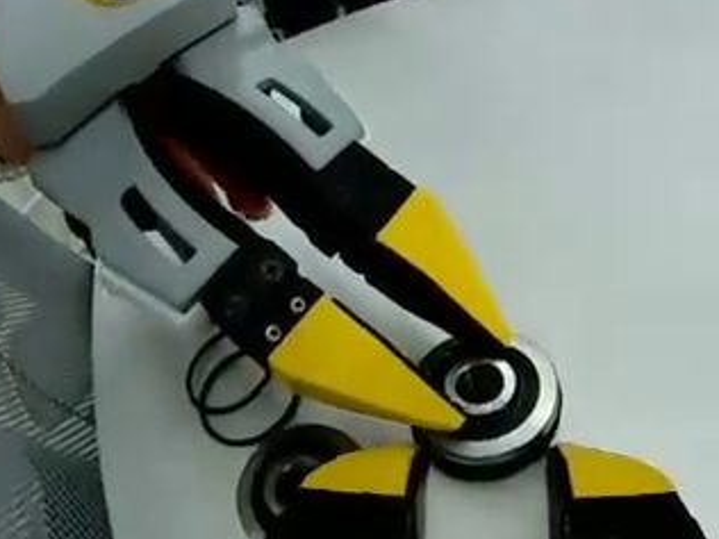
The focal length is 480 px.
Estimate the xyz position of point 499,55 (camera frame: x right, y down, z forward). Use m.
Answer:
(0.098, -0.158, 0.319)

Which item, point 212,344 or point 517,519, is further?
point 212,344

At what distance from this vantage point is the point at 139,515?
0.487ft

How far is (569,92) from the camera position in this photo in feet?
0.834

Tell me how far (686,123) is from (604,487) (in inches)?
8.36

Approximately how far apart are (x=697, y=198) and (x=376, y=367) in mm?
157

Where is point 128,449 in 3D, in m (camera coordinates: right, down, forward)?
(-0.097, 0.073, 0.171)

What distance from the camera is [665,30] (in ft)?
0.945

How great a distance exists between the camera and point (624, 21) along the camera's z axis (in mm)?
319

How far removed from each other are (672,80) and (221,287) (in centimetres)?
28.2

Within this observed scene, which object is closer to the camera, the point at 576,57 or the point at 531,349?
the point at 531,349

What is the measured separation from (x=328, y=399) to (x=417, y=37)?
37.1 centimetres

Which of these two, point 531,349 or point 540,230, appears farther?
point 540,230

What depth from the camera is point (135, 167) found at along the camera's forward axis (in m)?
0.113

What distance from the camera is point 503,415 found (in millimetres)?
118

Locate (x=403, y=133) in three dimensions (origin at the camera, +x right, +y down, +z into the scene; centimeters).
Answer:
(2.4, -7.8, 27.0)

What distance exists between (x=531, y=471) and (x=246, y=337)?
8.4 cm

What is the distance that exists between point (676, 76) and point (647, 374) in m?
0.221

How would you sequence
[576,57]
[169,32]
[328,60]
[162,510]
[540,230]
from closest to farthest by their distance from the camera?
[169,32] → [162,510] → [540,230] → [576,57] → [328,60]

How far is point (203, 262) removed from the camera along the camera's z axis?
4.36 inches

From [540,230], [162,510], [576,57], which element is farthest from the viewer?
[576,57]

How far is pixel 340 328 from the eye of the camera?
4.39 inches

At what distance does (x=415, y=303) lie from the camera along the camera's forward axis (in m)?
0.137
